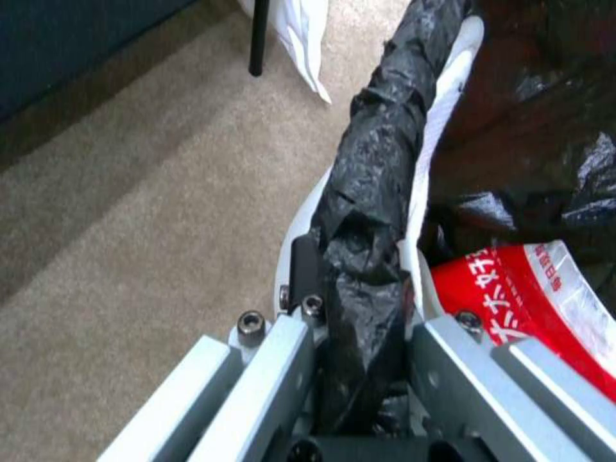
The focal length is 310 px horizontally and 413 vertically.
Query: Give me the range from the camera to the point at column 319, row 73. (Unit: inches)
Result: I'd estimate 25.3 in.
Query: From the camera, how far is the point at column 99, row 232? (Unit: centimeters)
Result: Roughly 42.4 cm from the viewpoint.
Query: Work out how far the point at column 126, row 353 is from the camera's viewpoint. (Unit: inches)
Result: It's about 15.1 in away.
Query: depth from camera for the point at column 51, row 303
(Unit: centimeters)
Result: It's about 38.0 cm away.
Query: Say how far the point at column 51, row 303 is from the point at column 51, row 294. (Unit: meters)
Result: That's roughly 0.010 m.
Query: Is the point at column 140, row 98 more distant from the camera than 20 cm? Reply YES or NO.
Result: YES
